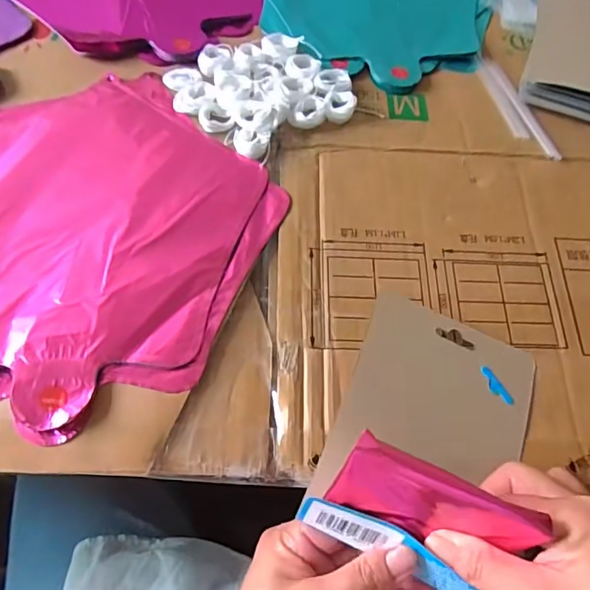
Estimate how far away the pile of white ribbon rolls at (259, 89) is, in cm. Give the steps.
Edge pixels: (162, 82), (351, 82)
Physical size ≈ 15.4 cm
Apparent size = 351 - 162 = 189 px
Focal length ≈ 490 px
Depth = focal length · physical size / apparent size = 490 · 15.4 / 189 = 39.9 cm
